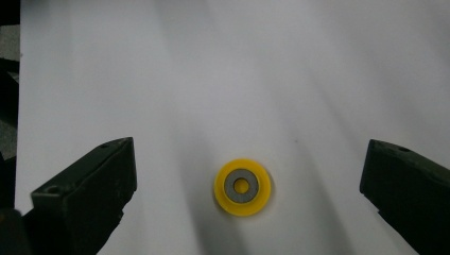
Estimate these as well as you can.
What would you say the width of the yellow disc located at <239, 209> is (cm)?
2.9 cm

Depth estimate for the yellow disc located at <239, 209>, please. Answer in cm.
11.8 cm

